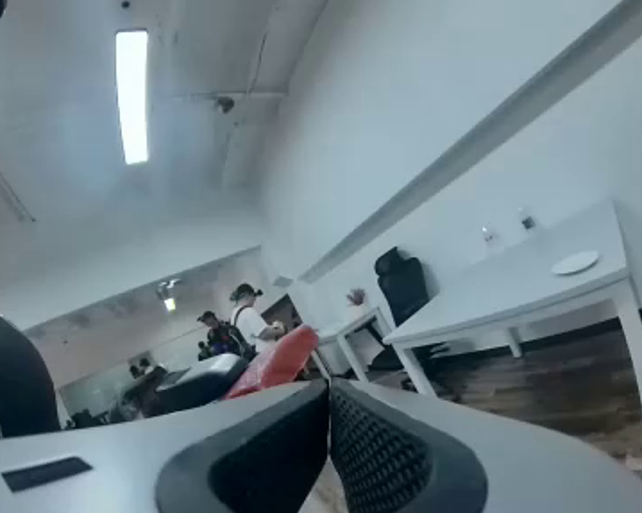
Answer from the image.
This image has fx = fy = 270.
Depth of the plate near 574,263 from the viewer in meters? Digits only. 0.62
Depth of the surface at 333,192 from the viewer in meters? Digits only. 2.42
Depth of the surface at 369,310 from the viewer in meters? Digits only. 2.65
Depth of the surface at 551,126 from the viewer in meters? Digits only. 1.08
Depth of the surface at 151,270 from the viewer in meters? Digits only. 2.82
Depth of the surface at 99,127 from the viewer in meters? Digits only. 2.01
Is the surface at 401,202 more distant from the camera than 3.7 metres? no
